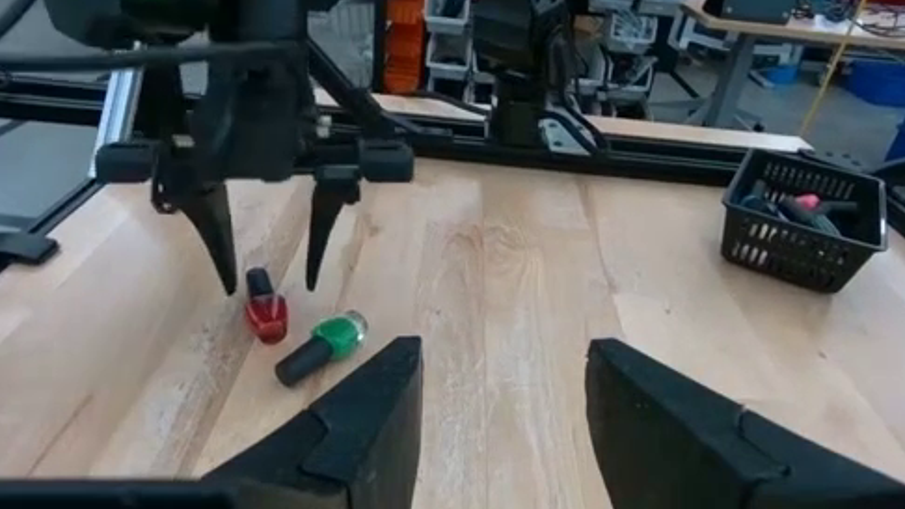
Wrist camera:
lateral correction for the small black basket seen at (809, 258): Right by 261 mm.
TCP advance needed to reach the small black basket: 323 mm.
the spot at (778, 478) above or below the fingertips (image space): Below.
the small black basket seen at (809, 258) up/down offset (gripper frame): Down by 103 mm.
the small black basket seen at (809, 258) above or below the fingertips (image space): Above.
